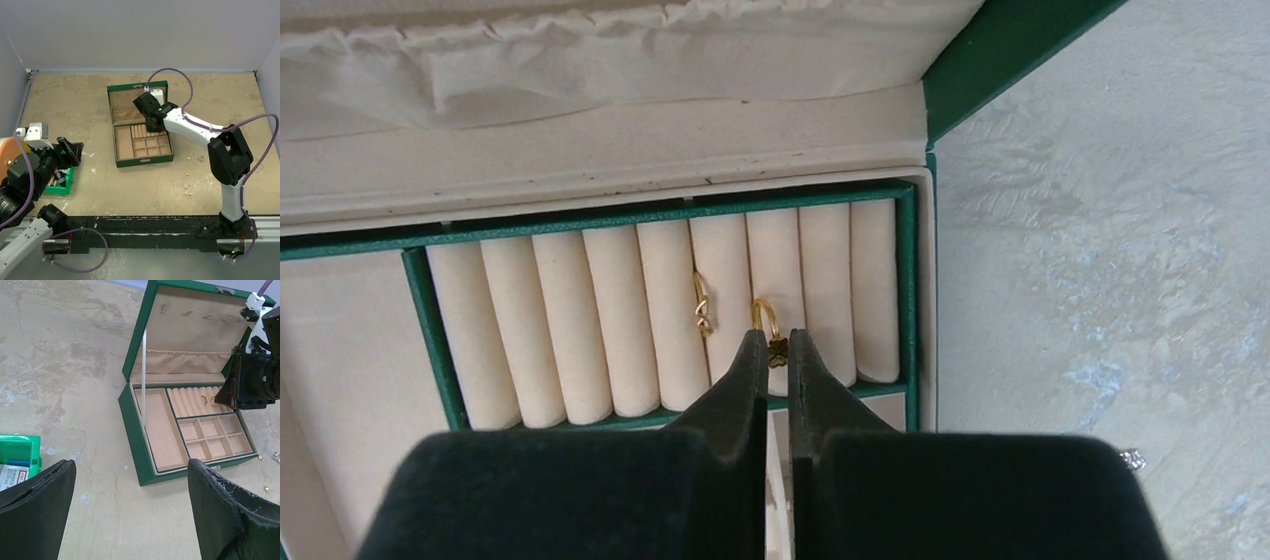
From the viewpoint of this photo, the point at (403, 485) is 3.2 cm away.
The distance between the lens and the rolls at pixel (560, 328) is 15.4 cm.
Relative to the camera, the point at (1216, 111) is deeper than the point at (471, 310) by 6.6 cm.
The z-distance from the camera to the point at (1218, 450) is 26.5 cm.
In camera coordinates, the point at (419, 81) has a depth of 10.0 cm.
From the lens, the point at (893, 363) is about 16.8 cm away.
